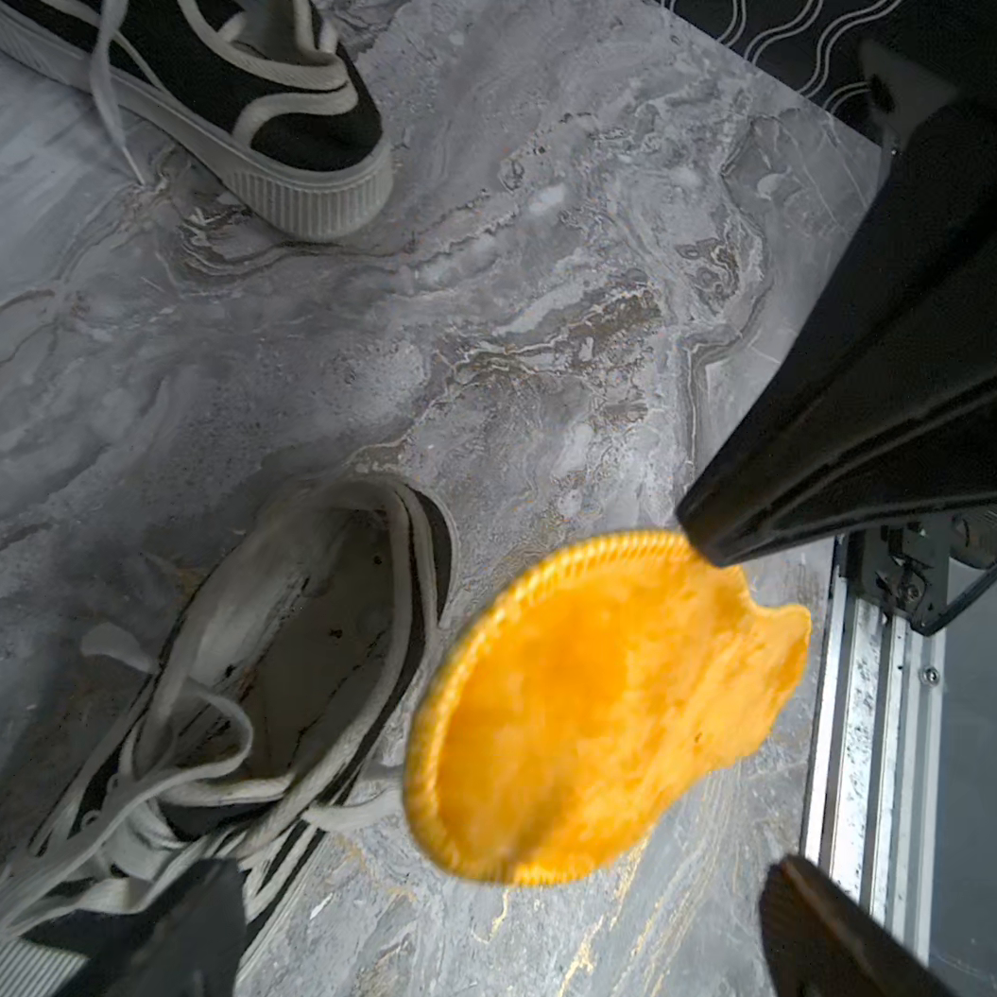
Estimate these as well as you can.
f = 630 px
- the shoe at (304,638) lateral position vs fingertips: Left by 3.4 in
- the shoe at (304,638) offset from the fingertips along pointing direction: 6.3 in
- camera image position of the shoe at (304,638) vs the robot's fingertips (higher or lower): Higher
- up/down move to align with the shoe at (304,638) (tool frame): Down by 2.8 in
